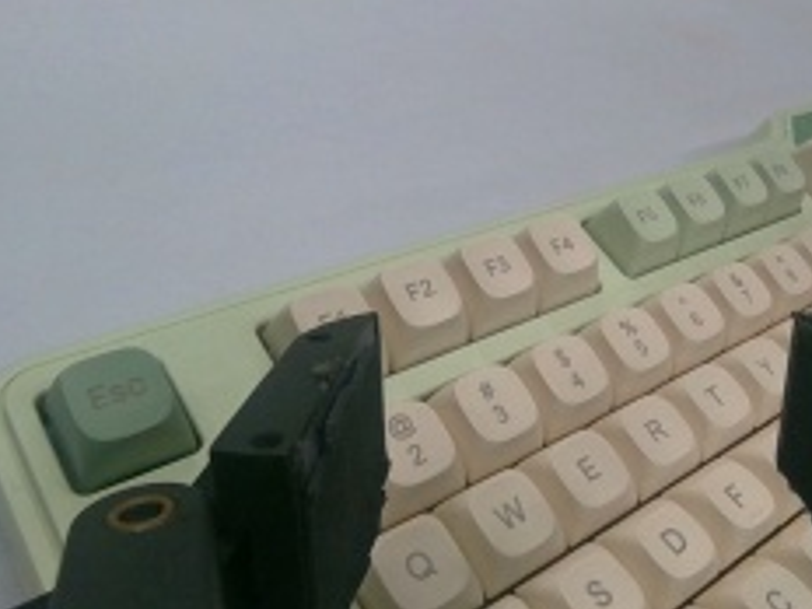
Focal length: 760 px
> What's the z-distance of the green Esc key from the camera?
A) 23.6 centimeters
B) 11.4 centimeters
B
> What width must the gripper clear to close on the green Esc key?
1.9 centimeters
